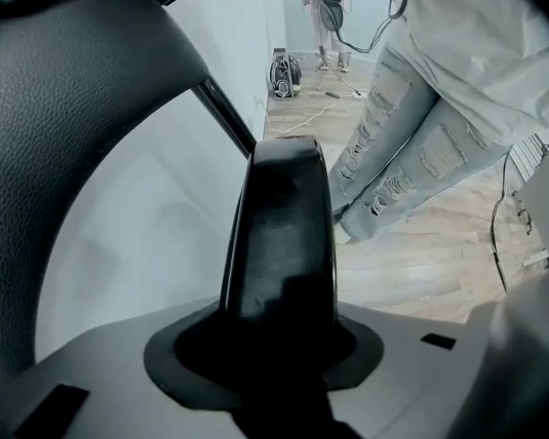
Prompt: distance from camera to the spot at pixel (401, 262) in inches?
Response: 28.8 inches

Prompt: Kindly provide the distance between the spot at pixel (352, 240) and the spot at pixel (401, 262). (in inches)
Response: 13.0 inches

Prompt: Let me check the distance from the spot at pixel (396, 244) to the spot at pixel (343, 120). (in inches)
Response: 44.5 inches

